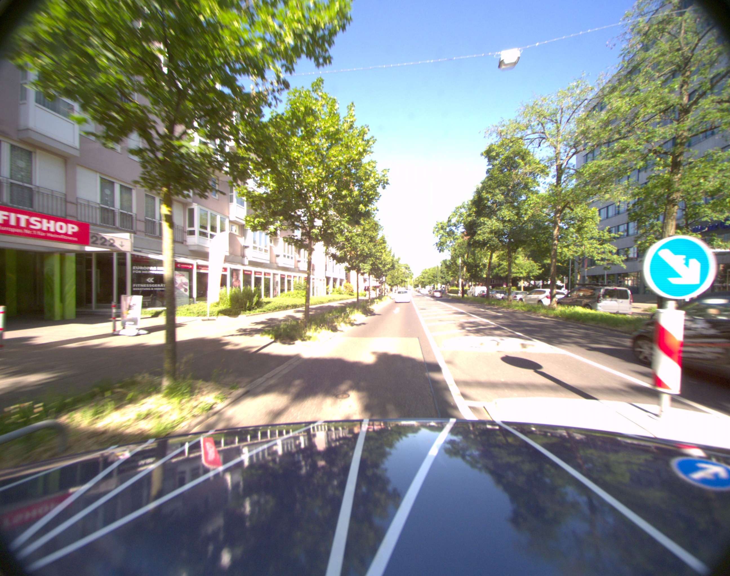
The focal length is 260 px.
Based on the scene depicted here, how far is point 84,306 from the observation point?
13.4 meters

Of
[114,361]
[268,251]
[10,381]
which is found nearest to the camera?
[10,381]

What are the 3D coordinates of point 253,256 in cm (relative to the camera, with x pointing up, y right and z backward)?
(286, -928, -2105)

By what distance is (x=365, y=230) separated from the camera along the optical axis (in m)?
17.6

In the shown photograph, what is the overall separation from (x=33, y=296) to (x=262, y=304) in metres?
12.6

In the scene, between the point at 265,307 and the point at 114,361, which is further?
the point at 265,307

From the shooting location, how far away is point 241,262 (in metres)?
20.5

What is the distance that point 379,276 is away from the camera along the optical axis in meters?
29.1

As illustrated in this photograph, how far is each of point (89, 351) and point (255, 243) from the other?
1661cm

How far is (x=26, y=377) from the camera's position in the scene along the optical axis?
436 cm

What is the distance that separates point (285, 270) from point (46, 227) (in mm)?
20504

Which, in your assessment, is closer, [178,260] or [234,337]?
[234,337]

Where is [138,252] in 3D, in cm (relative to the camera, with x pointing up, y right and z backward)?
(190, -1124, -1264)

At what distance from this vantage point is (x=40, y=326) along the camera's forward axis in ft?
29.8

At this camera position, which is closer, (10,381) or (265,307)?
(10,381)

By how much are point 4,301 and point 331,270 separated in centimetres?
3086

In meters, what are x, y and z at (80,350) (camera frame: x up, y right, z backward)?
(-1.41, -6.77, -6.07)

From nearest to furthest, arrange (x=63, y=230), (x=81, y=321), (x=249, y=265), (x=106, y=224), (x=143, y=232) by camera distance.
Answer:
(x=63, y=230) → (x=81, y=321) → (x=106, y=224) → (x=143, y=232) → (x=249, y=265)

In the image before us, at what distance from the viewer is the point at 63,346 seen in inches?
252

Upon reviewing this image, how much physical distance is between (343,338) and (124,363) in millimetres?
5425

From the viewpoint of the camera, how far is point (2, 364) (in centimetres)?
491

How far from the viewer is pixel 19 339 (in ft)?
23.2

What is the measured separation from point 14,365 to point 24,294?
1463 cm
